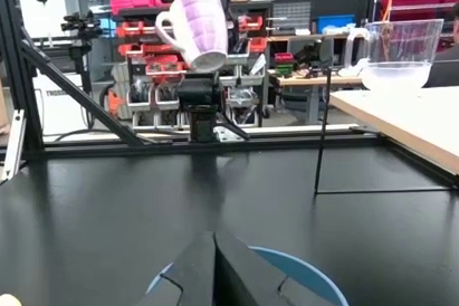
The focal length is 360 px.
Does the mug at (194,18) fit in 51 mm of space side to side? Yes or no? No.
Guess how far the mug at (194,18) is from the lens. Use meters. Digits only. 0.562
